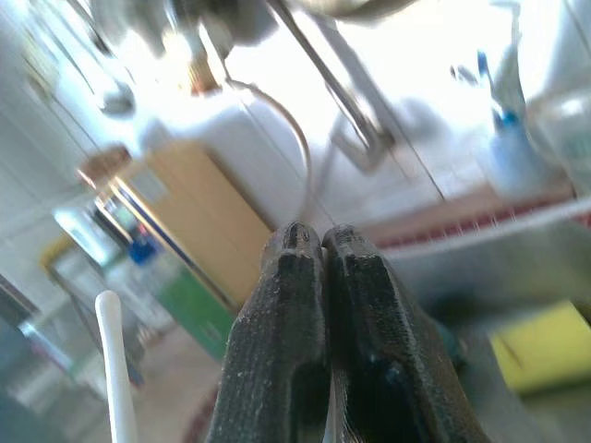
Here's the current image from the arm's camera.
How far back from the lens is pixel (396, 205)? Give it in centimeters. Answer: approx. 53.1 cm
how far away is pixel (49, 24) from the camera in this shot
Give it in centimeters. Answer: approx. 61.7 cm
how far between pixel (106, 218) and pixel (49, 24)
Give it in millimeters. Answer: approx. 334 mm
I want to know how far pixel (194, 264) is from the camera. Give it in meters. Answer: approx. 0.554 m
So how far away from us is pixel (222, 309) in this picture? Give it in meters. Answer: approx. 0.521 m
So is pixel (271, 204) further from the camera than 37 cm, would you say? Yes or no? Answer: yes
